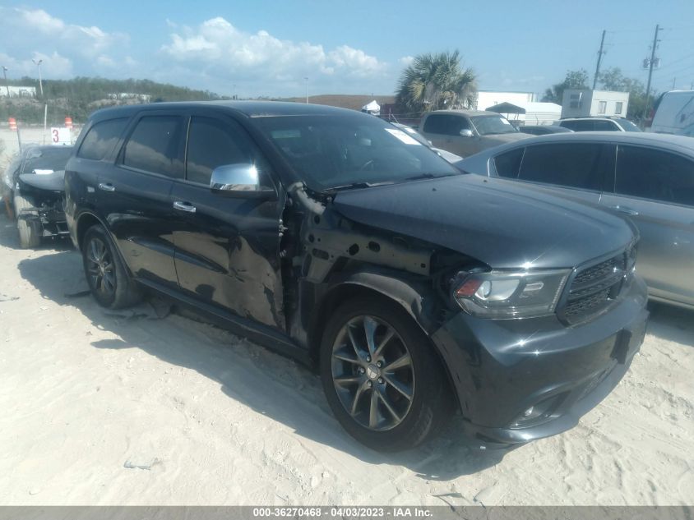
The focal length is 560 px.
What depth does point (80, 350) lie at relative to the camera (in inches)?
180

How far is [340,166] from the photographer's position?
145 inches

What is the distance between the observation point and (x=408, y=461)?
3084 millimetres

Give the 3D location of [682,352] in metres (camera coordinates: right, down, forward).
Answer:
(2.58, 0.71, 4.33)

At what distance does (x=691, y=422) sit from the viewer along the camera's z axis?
343cm

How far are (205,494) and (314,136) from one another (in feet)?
7.61

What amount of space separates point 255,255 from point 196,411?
1080 mm

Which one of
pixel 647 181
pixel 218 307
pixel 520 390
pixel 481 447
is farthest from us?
pixel 647 181

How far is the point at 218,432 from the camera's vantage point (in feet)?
11.1

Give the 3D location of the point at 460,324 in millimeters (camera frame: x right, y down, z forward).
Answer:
(516, 297, 2567)

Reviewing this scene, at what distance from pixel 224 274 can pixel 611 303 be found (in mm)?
2381

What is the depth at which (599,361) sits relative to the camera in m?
2.77

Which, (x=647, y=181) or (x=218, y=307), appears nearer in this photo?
(x=218, y=307)

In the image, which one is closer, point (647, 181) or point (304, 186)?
point (304, 186)

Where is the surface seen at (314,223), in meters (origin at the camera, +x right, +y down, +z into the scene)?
(-0.19, -0.21, 3.20)

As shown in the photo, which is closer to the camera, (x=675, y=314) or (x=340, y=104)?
(x=675, y=314)

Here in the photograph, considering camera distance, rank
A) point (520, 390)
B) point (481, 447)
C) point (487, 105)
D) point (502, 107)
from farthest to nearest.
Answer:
point (487, 105)
point (502, 107)
point (481, 447)
point (520, 390)

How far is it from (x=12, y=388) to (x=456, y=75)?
2371 centimetres

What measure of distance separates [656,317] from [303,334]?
3426mm

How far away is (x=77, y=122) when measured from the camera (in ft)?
125

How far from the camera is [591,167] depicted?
16.9 ft

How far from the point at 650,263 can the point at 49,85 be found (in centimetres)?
5559

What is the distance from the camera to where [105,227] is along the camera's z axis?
500cm
